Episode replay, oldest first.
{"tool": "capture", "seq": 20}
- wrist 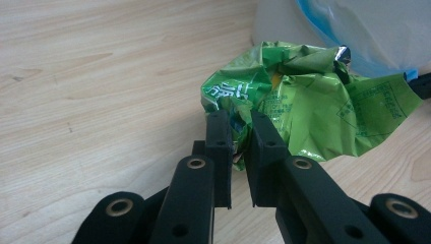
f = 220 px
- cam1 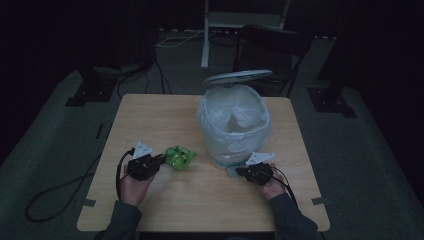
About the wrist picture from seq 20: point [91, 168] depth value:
17.7 cm
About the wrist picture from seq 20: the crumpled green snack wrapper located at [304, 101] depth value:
12.7 cm
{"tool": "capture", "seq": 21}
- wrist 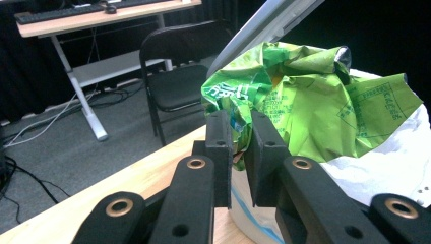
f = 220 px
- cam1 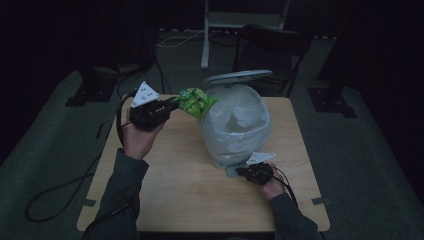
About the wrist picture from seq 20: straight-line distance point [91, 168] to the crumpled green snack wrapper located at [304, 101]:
16.7 cm
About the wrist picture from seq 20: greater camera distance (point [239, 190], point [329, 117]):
Point [239, 190]
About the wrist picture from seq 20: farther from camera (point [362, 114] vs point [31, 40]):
Point [31, 40]
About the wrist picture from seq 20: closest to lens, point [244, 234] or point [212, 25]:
Point [244, 234]
